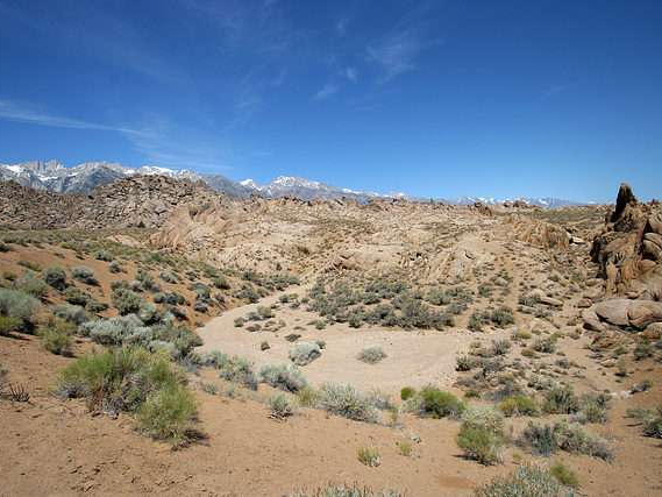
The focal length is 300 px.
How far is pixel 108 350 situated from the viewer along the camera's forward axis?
17.0ft

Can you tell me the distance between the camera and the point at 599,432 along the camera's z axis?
6.61m

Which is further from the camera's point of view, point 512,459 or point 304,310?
point 304,310

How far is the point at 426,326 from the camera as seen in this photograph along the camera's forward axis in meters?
17.0

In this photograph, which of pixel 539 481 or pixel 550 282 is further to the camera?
pixel 550 282

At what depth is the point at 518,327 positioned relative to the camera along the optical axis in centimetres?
1578

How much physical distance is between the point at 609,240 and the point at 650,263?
7.05 metres

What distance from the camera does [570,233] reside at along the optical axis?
33.2 m

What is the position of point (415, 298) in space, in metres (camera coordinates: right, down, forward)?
(5.91, 3.50, 21.07)

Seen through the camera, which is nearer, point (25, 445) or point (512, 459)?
point (25, 445)

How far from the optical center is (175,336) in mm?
12191

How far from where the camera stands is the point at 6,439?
138 inches

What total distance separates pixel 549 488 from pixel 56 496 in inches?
218

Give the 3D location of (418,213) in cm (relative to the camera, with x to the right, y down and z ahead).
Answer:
(1935, -769, 6716)

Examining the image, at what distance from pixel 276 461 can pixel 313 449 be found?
0.85 meters

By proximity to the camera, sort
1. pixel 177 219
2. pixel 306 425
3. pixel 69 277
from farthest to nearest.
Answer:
pixel 177 219 > pixel 69 277 > pixel 306 425

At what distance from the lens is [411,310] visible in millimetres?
18614

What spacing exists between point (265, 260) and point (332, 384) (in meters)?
30.4

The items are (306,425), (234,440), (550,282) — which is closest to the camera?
(234,440)

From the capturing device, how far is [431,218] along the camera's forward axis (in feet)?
196

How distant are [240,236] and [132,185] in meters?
46.2

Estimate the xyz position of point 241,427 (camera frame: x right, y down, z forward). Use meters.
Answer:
(-1.64, 3.29, 5.50)

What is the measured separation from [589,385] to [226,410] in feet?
34.8
